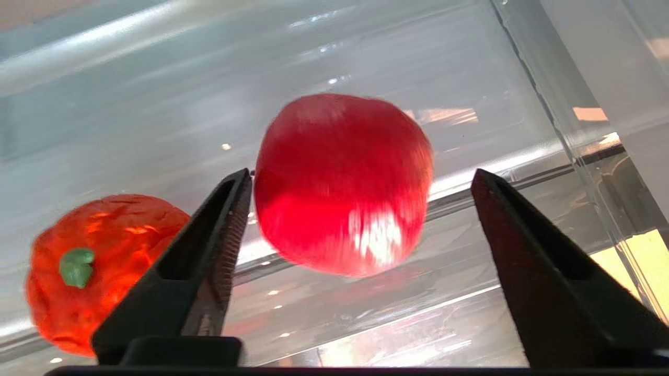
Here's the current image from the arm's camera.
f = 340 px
- How far does the camera sit from point (281, 359)? Answer in a sentence.
- The photo places point (281, 359) at a depth of 0.237 m.
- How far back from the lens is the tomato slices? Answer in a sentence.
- I can't see the tomato slices here.
- Estimate depth: point (22, 272). Answer in a sentence.
- The depth at point (22, 272) is 0.210 m.
- How far would I have to move to get from the green stem at (76, 266) to point (105, 274) in a straight line? Answer in a sentence.
- As the crow flies, the green stem at (76, 266) to point (105, 274) is 0.011 m.
